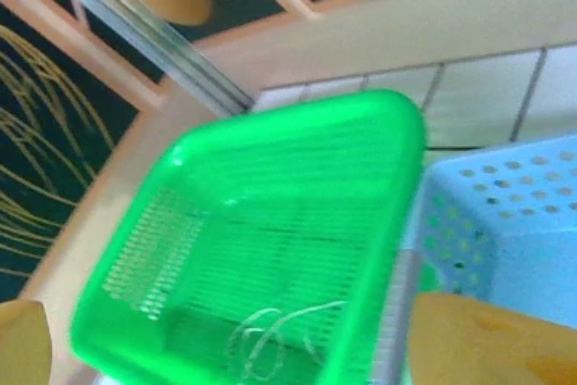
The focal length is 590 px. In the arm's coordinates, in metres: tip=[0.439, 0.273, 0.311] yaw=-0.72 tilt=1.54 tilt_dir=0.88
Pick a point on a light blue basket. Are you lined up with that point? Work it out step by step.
Light blue basket: pixel (565, 230)
Spot straight below the gripper: below the picture
Gap right in the picture ≈ 0.040 m
Gap up in the picture ≈ 0.221 m
Picture right, in the arm's axes = (cos(yaw), sin(yaw)) = (cos(-0.72), sin(-0.72)) = (0.752, -0.659)
Picture up, in the arm's axes = (-sin(yaw), cos(yaw)) = (0.659, 0.752)
Move = gap right * picture right + gap up * picture up = 0.040 * (0.752, -0.659) + 0.221 * (0.659, 0.752) = (0.176, 0.140) m
New position = tip + move = (0.439, 0.273) + (0.176, 0.140) = (0.615, 0.413) m
Length of the move = sqrt(0.176^2 + 0.140^2) = 0.225 m
Lined up (within 0.02 m)? 0.225 >= 0.02, so no
